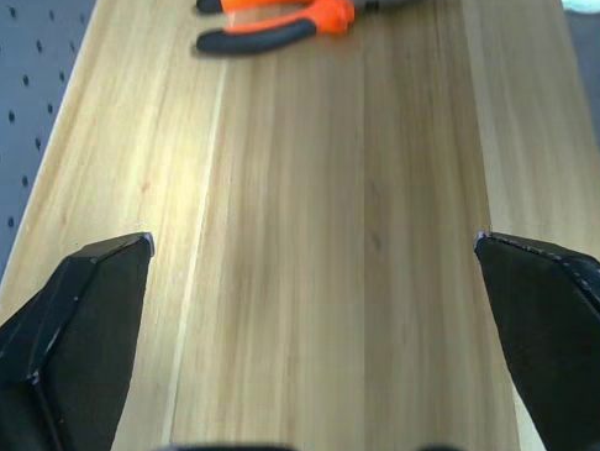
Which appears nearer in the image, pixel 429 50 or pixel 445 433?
pixel 445 433

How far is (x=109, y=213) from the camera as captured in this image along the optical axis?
251 mm

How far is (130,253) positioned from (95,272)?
0.050 feet

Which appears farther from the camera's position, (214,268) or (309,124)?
(309,124)

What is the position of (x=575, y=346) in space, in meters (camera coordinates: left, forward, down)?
(-0.041, 0.076, 0.018)

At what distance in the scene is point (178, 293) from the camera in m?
0.23

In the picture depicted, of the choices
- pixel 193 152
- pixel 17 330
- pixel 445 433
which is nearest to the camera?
pixel 17 330

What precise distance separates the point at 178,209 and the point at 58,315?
0.604 feet

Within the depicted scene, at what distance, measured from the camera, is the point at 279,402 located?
0.685 feet

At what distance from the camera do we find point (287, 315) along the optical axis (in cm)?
22.3

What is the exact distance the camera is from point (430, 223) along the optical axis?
9.22 inches

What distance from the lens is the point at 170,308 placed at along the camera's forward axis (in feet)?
0.75

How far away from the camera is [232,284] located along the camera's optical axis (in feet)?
0.76

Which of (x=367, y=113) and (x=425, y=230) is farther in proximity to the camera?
(x=367, y=113)

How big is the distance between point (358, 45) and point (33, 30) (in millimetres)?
181

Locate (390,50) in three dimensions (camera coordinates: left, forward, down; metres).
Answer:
(-0.051, 0.277, -0.100)

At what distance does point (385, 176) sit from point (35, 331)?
0.659ft

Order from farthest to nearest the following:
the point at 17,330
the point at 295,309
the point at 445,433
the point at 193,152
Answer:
the point at 193,152, the point at 295,309, the point at 445,433, the point at 17,330

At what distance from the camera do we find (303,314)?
0.730 ft

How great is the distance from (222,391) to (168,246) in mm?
74

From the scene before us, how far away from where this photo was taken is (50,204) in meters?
0.26

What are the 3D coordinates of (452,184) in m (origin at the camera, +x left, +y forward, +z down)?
(-0.074, 0.241, -0.020)

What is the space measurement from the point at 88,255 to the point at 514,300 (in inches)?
3.06
